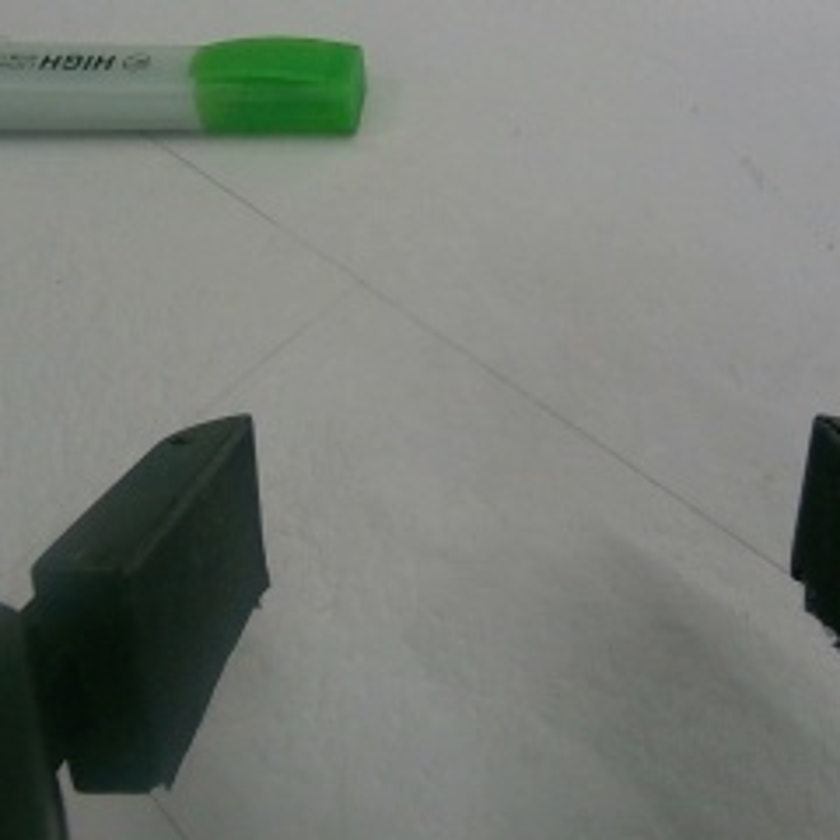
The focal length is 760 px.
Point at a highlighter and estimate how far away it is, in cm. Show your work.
Position in the image: (131, 89)
Opposite edges: (127, 47), (127, 131)
Size in pixels = 131 − 47 = 84 px
Physical size ≈ 2.2 cm
Distance from the camera = focal length × physical size / size in pixels = 760 × 2.2 / 84 = 19.9 cm
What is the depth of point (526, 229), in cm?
17.7
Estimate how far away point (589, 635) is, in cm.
12.8
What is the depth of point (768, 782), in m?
0.12
